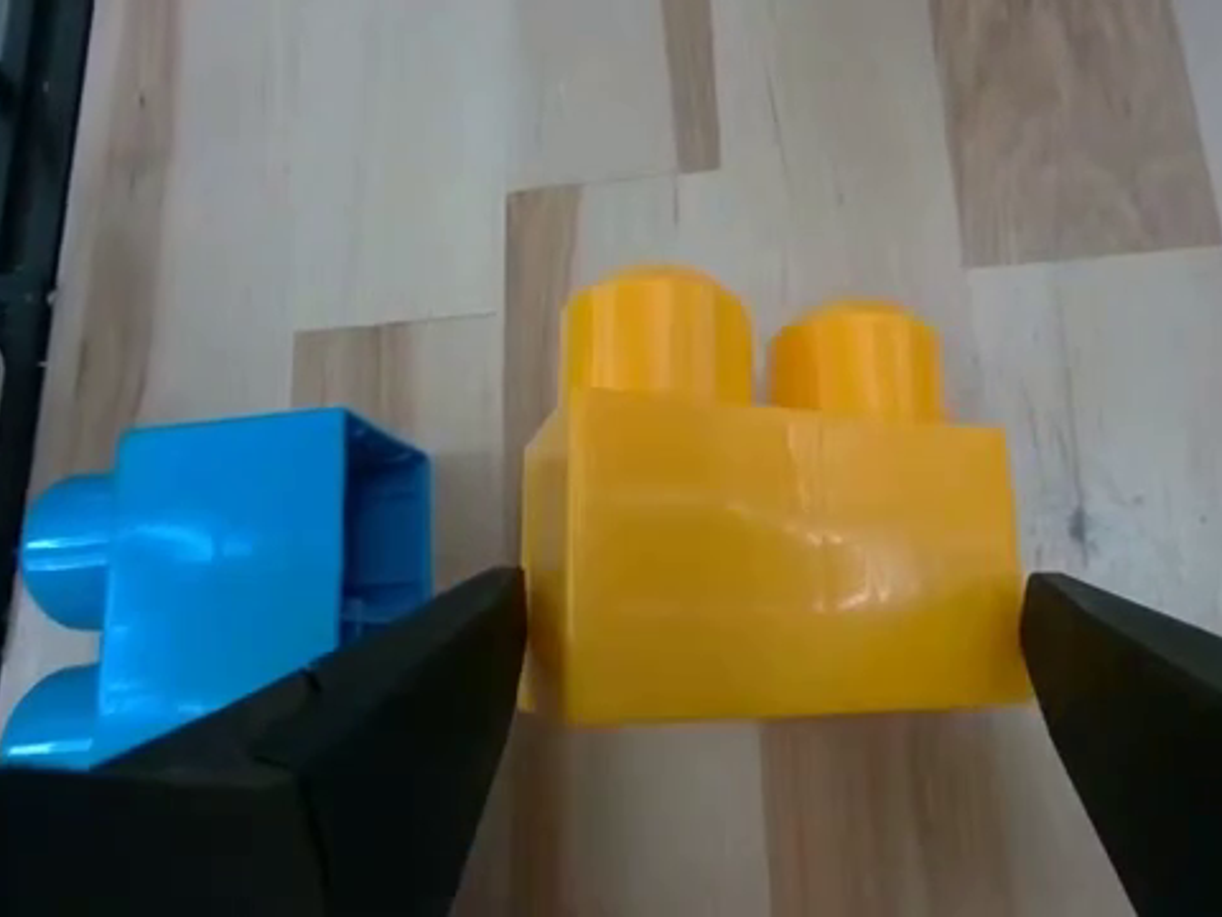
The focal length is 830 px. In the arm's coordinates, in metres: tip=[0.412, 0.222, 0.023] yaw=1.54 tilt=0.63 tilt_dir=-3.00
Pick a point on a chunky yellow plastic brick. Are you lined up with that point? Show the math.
Chunky yellow plastic brick: at (765, 554)
Spot straight below the gripper: (781, 601)
Gap right in the picture ~ -0.002 m
Gap up in the picture ~ 0.005 m
Picture right, in the arm's axes = (cos(yaw), sin(yaw)) = (cos(1.54), sin(1.54)) = (0.031, 1.000)
Picture up, in the arm's axes = (-sin(yaw), cos(yaw)) = (-1.000, 0.031)
Move = gap right * picture right + gap up * picture up = -0.002 * (0.031, 1.000) + 0.005 * (-1.000, 0.031) = (-0.005, -0.002) m
Goal = tip + move = (0.412, 0.222) + (-0.005, -0.002) = (0.407, 0.220) m
Length of the move = sqrt((-0.005)**2 + (-0.002)**2) = 0.005 m
Lined up (within 0.02 m)? 0.005 < 0.02, so yes
